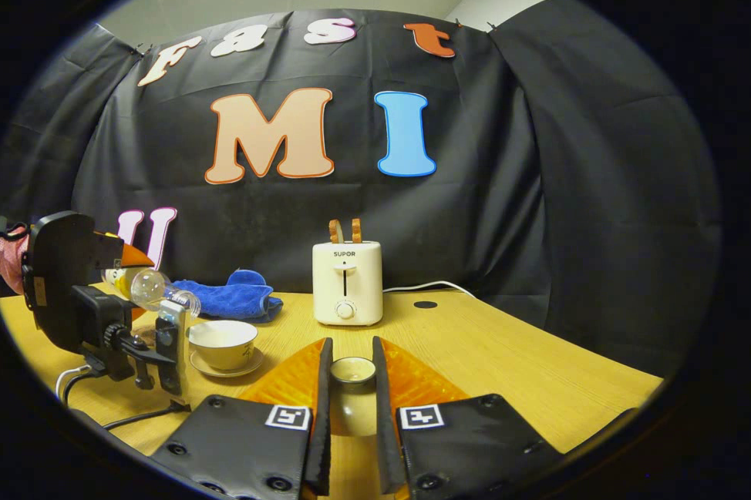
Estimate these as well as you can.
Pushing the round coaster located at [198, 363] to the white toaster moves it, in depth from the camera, farther
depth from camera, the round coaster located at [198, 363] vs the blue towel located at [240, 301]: closer
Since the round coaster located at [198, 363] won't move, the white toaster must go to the left in the image to meet it.
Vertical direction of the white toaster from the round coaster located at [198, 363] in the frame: up
